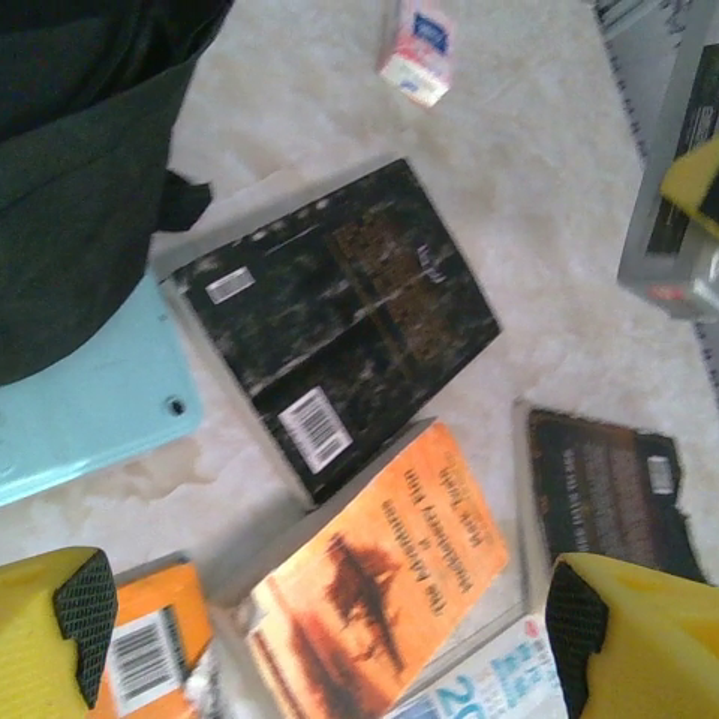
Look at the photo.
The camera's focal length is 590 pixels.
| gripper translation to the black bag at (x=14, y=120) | left: 93mm, up: 61mm, forward: 116mm |
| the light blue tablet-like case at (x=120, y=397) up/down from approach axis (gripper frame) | down: 59mm |
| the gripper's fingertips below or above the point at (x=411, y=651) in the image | above |
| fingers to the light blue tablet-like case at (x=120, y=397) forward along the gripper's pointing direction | 165mm |
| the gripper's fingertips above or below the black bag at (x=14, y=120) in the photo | below |
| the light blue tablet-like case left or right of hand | left |
